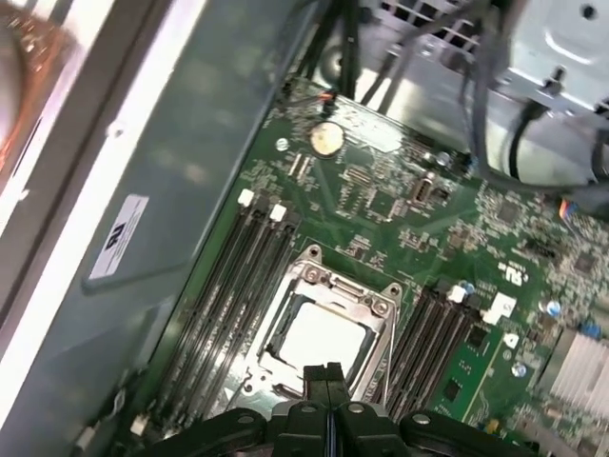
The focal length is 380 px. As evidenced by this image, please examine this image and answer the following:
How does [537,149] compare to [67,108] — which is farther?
[537,149]

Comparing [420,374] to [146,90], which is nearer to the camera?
[146,90]

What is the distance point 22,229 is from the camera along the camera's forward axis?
8.4 cm

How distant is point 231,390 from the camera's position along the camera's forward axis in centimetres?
23.4

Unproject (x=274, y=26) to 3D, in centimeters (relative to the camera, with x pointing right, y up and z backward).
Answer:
(-1.3, 9.9, -17.9)

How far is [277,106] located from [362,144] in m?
0.058

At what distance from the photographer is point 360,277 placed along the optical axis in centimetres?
23.5

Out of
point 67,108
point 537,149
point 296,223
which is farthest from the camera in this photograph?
point 537,149

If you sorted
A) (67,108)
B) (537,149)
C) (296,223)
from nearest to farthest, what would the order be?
1. (67,108)
2. (296,223)
3. (537,149)

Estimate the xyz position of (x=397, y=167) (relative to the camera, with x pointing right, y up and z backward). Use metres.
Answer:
(0.059, 0.041, -0.236)

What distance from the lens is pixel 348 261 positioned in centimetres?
23.5

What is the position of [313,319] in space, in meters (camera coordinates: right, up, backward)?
(0.007, -0.052, -0.226)

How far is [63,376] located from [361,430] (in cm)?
10.7

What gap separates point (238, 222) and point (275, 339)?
0.246ft

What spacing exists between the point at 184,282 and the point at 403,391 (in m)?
0.151

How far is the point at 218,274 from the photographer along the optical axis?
232 millimetres

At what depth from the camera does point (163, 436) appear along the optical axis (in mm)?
216

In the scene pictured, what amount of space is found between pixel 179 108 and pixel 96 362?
11.2 centimetres

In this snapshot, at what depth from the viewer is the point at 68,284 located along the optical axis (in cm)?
8.5

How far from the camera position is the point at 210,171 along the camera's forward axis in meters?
0.189

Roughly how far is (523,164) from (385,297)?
0.130 m

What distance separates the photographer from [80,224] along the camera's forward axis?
0.085 metres

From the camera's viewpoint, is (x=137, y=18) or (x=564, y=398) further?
(x=564, y=398)
